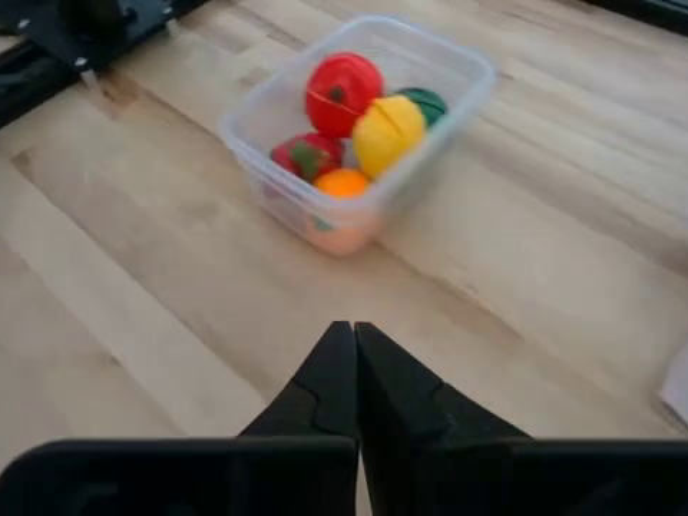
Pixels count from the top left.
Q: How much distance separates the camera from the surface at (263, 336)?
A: 309 millimeters.
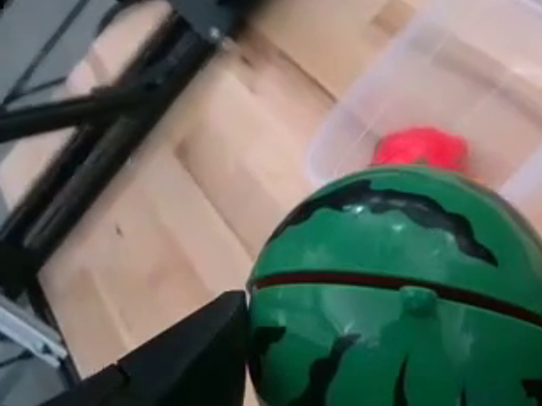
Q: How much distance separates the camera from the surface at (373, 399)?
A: 79 millimeters.
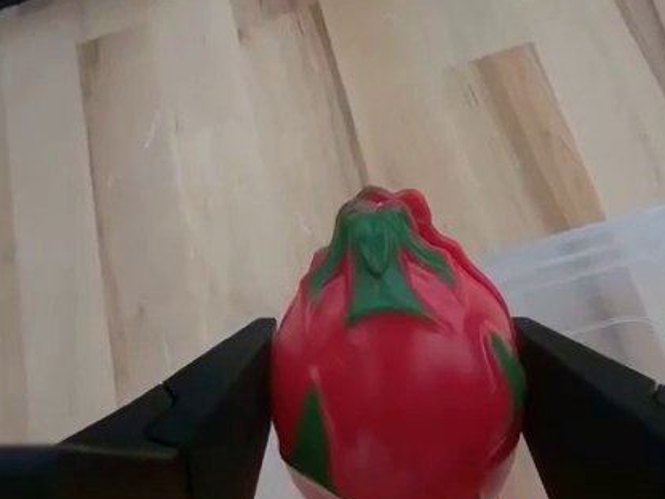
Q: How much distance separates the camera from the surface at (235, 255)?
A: 247 millimeters.
